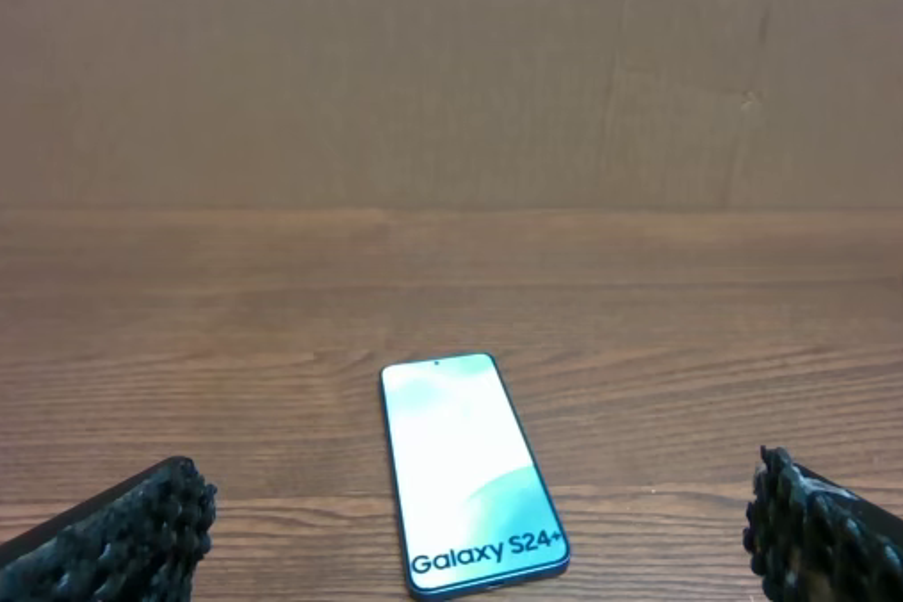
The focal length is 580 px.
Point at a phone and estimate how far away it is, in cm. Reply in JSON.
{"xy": [478, 520], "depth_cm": 27.7}
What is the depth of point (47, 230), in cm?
55.5
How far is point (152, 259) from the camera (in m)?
0.511
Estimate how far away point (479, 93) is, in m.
0.572
